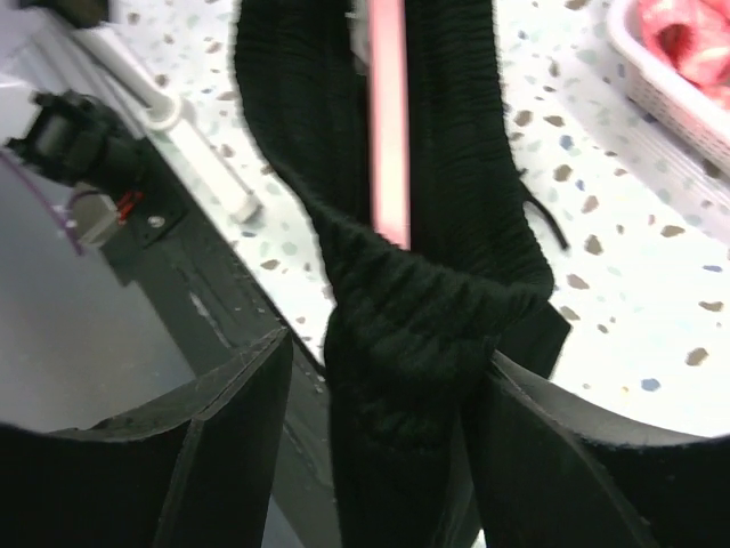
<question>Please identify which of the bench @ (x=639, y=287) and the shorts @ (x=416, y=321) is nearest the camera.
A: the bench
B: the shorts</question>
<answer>B</answer>
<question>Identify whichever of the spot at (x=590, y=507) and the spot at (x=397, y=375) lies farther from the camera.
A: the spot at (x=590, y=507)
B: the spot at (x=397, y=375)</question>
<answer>B</answer>
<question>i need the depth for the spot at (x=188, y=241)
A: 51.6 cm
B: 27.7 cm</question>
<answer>A</answer>
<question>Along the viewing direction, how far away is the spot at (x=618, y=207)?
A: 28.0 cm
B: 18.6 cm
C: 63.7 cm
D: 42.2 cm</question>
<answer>D</answer>
